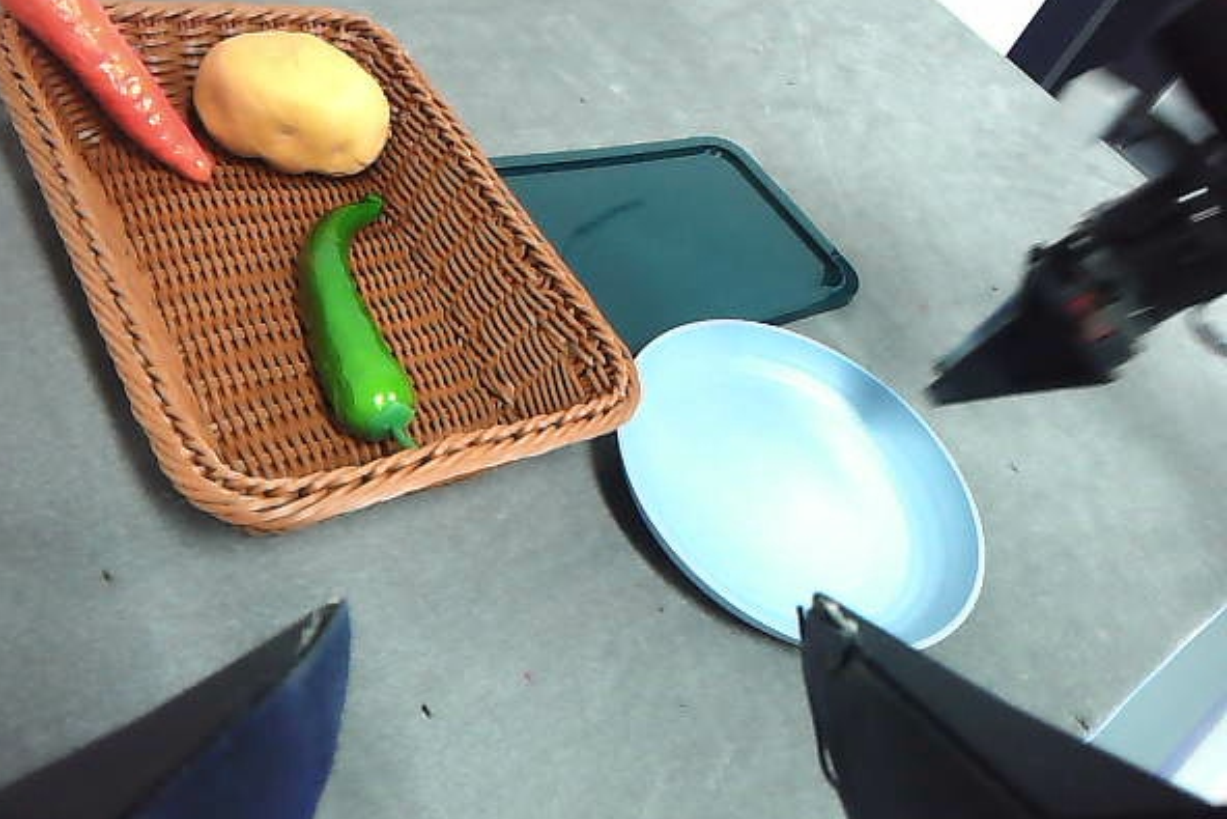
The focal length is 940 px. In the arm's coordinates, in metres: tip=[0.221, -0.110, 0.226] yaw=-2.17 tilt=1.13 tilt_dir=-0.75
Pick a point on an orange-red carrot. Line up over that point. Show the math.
Orange-red carrot: pixel (83, 38)
Where the gripper would land: below the picture
Offset right in the picture ≈ -0.183 m
Offset up in the picture ≈ 0.328 m
Picture right, in the arm's axes = (cos(yaw), sin(yaw)) = (cos(-2.17), sin(-2.17)) = (-0.564, -0.826)
Picture up, in the arm's axes = (-sin(yaw), cos(yaw)) = (0.826, -0.564)
Move = offset right × picture right + offset up × picture up = -0.183 × (-0.564, -0.826) + 0.328 × (0.826, -0.564) = (0.374, -0.034) m
New position = tip + move = (0.221, -0.110) + (0.374, -0.034) = (0.595, -0.144) m
Distance to move = √(0.374² + (-0.034)²) = 0.376 m
Lined up already (within 0.02 m)? 0.376 ≥ 0.02, so no
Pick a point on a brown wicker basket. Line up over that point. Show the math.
Brown wicker basket: pixel (150, 365)
Where the gripper would land: below the picture
Offset right in the picture ≈ -0.109 m
Offset up in the picture ≈ 0.167 m
Picture right, in the arm's axes = (cos(yaw), sin(yaw)) = (cos(-2.17), sin(-2.17)) = (-0.564, -0.826)
Picture up, in the arm's axes = (-sin(yaw), cos(yaw)) = (0.826, -0.564)
Move = offset right × picture right + offset up × picture up = -0.109 × (-0.564, -0.826) + 0.167 × (0.826, -0.564) = (0.199, -0.004) m
New position = tip + move = (0.221, -0.110) + (0.199, -0.004) = (0.420, -0.114) m
Distance to move = √(0.199² + (-0.004)²) = 0.199 m
Lined up already (within 0.02 m)? 0.199 ≥ 0.02, so no
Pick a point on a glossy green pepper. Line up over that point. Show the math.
Glossy green pepper: pixel (353, 334)
Where the gripper would land: below the picture
Offset right in the picture ≈ -0.047 m
Offset up in the picture ≈ 0.227 m
Picture right, in the arm's axes = (cos(yaw), sin(yaw)) = (cos(-2.17), sin(-2.17)) = (-0.564, -0.826)
Picture up, in the arm's axes = (-sin(yaw), cos(yaw)) = (0.826, -0.564)
Move = offset right × picture right + offset up × picture up = -0.047 × (-0.564, -0.826) + 0.227 × (0.826, -0.564) = (0.214, -0.089) m
New position = tip + move = (0.221, -0.110) + (0.214, -0.089) = (0.435, -0.199) m
Distance to move = √(0.214² + (-0.089)²) = 0.232 m
Lined up already (within 0.02 m)? 0.232 ≥ 0.02, so no
